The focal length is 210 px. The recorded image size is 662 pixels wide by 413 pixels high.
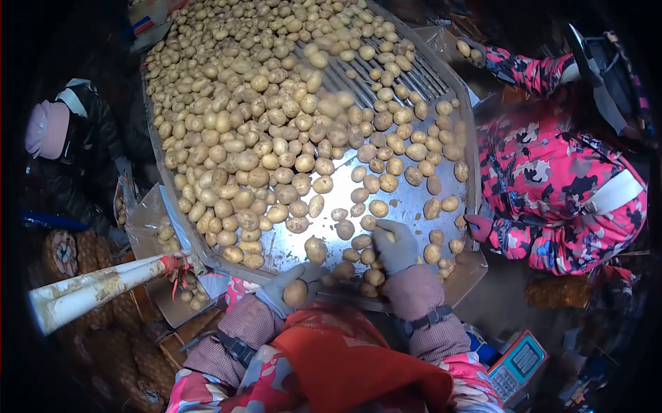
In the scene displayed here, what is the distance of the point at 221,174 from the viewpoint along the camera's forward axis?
45.7 centimetres

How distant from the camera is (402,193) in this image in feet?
1.908

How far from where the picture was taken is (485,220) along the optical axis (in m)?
0.481

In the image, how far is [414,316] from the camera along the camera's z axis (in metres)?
0.346

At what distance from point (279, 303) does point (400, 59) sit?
0.804 m

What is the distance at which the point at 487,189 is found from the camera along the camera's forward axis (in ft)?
1.869

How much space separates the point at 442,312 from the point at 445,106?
0.593 metres

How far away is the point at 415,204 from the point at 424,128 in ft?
0.815

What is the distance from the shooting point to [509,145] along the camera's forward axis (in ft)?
1.420

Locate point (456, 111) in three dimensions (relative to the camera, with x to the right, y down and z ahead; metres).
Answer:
(0.398, -0.338, 0.624)

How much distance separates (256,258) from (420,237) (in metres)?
0.443

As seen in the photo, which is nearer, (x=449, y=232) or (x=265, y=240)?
(x=265, y=240)

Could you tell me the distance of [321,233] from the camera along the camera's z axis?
0.539 m

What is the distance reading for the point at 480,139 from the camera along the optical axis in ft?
2.027

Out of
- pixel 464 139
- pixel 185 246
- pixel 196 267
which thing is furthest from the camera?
pixel 464 139

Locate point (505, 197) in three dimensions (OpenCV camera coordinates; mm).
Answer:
(475, -28, 497)

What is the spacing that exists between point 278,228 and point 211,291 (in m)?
0.274

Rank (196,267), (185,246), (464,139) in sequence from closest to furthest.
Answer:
(196,267)
(185,246)
(464,139)

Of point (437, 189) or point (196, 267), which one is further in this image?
point (437, 189)

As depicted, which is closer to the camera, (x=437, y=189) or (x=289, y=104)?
(x=289, y=104)

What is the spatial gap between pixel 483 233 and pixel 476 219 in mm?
44

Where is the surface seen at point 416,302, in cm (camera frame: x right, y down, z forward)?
(13.4, 17.9, 35.0)

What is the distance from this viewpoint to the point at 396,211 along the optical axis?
57.6 cm
